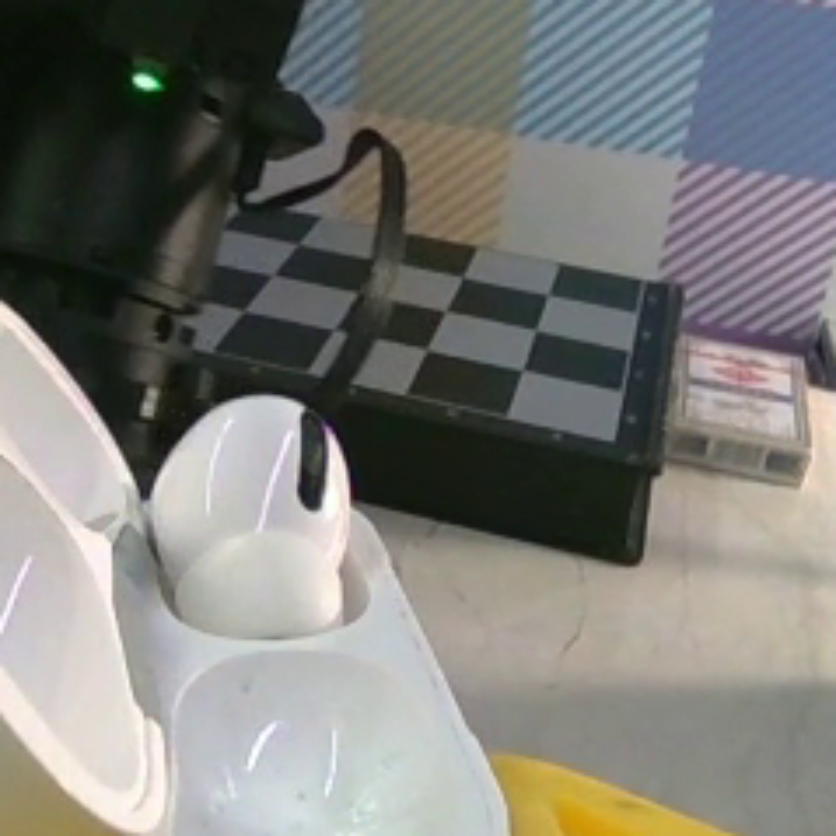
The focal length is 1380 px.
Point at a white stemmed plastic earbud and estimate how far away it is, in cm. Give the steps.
Position in the image: (246, 501)
Edge pixels: (152, 517), (348, 517)
Size in pixels = 348 - 152 = 196 px
Real size ≈ 1.4 cm
Depth = focal length · real size / size in pixels = 1380 · 1.4 / 196 = 9.9 cm
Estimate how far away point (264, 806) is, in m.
0.07
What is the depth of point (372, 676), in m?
0.08
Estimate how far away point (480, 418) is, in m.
0.52
